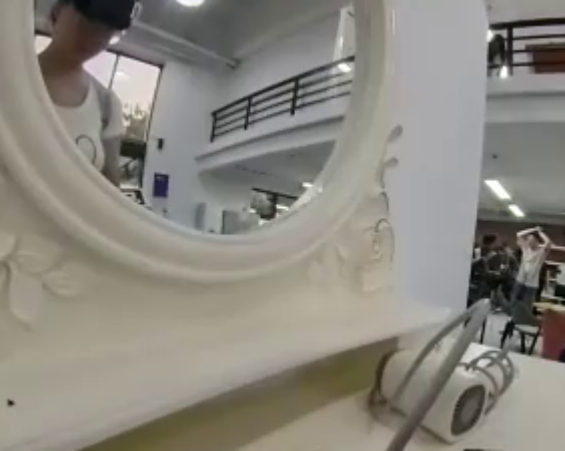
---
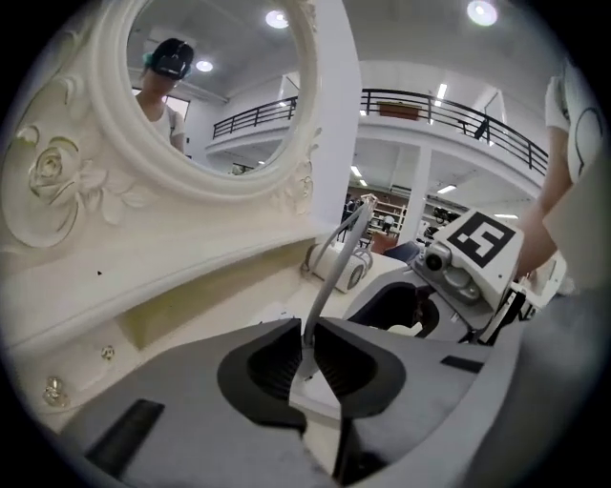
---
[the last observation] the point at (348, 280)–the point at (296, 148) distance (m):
0.376
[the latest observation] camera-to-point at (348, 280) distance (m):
0.252
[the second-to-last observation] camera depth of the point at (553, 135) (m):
2.396
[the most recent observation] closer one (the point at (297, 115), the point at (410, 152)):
point at (297, 115)
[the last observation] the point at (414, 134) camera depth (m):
1.948
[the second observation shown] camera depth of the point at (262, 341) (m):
0.063
